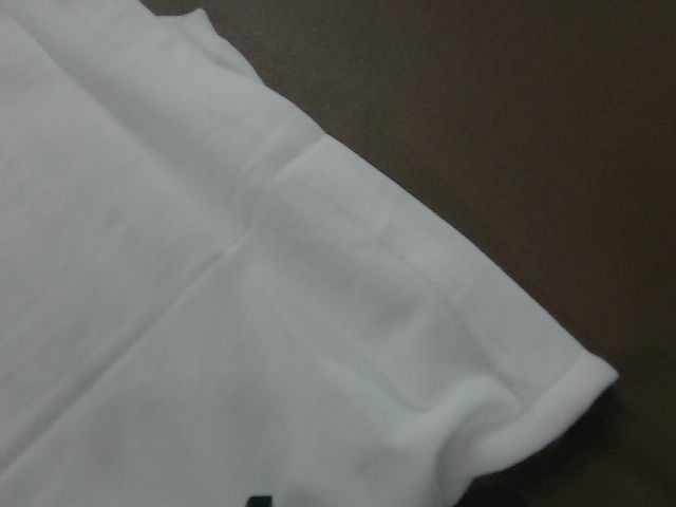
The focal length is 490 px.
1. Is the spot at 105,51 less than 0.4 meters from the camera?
yes
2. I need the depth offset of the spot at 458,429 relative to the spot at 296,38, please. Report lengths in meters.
My estimate is -0.066 meters.
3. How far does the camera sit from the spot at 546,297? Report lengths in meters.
Somewhere near 0.159 meters.
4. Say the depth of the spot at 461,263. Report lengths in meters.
Estimated at 0.164 meters.
